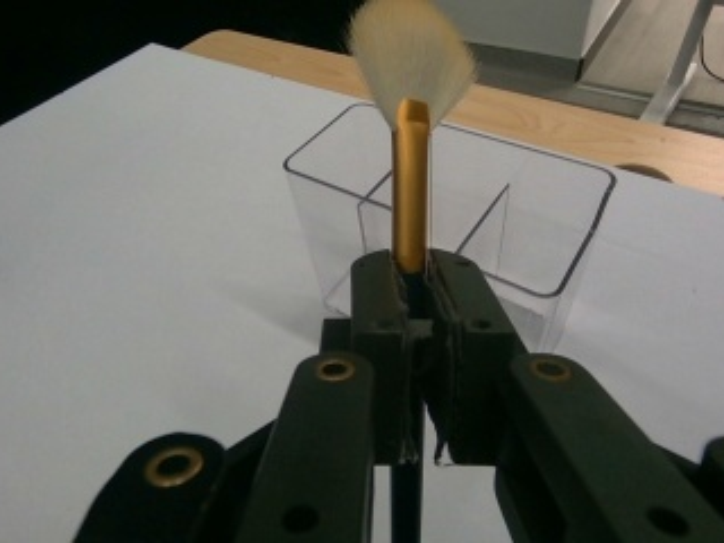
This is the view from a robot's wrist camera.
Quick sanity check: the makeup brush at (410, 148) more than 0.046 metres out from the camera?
Yep
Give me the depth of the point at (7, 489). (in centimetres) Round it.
24 centimetres.
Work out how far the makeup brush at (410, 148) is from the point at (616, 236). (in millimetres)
Roughly 257 millimetres in a straight line.
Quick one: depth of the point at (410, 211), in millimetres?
The depth is 98 millimetres.
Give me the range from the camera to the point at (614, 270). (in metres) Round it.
Depth: 0.29 metres.
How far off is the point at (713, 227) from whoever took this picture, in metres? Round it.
I'd estimate 0.30 metres.
